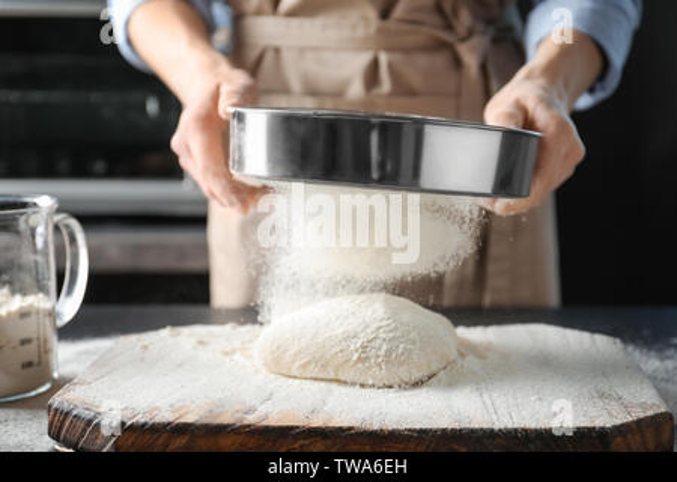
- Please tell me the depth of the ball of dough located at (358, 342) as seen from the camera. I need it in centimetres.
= 81.2
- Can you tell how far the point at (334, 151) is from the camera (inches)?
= 27.9
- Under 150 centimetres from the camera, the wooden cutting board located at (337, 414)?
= Yes
